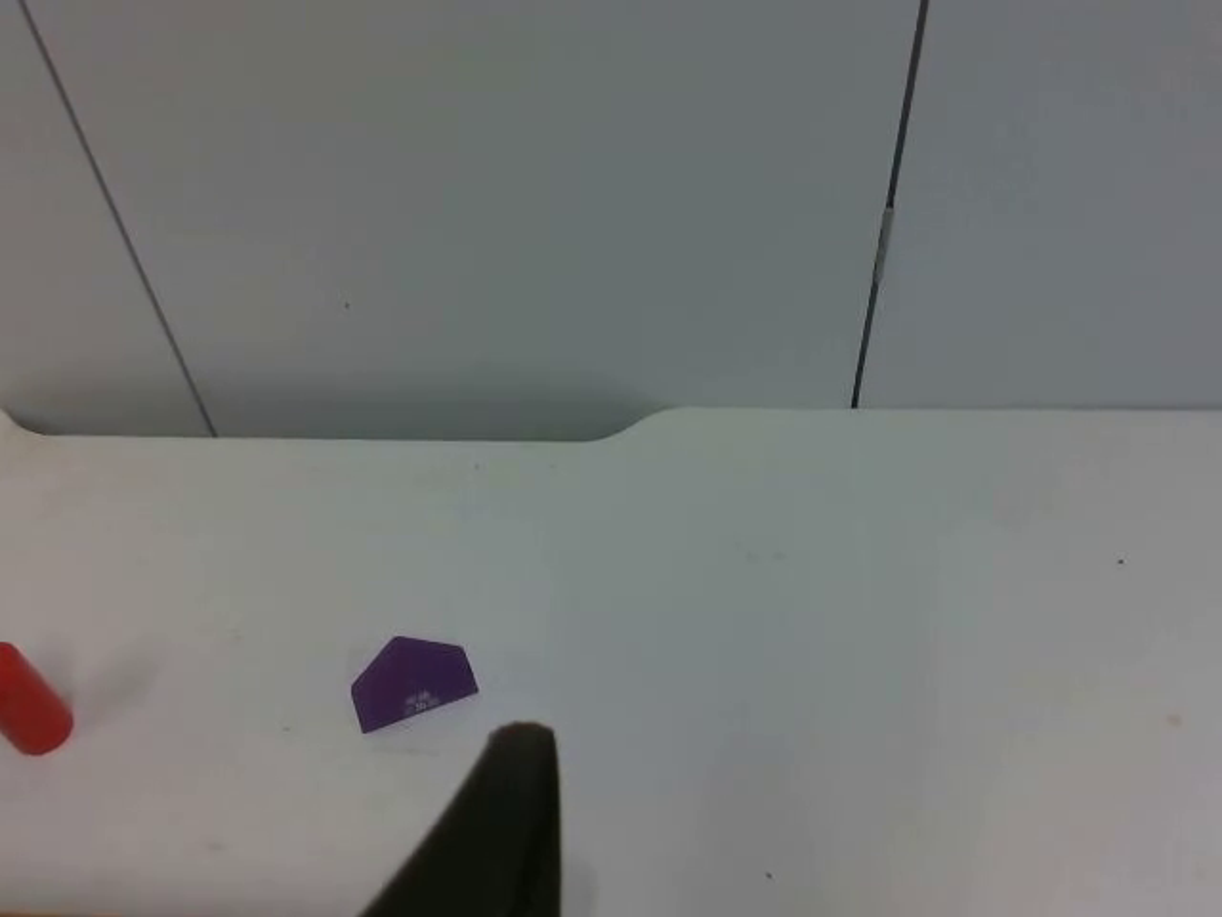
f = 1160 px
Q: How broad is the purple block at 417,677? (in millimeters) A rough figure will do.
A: 38
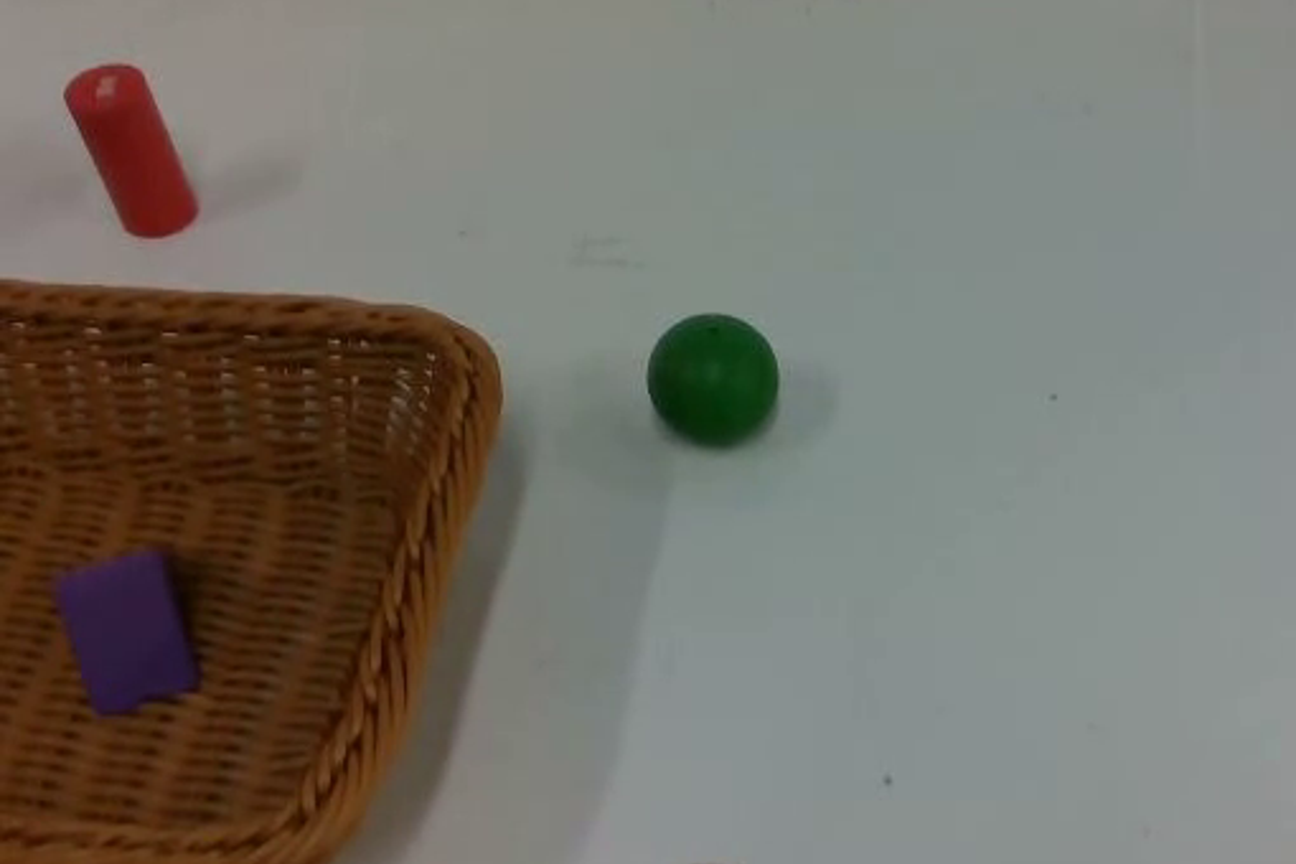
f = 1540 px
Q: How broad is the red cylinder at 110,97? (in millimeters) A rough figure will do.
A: 28
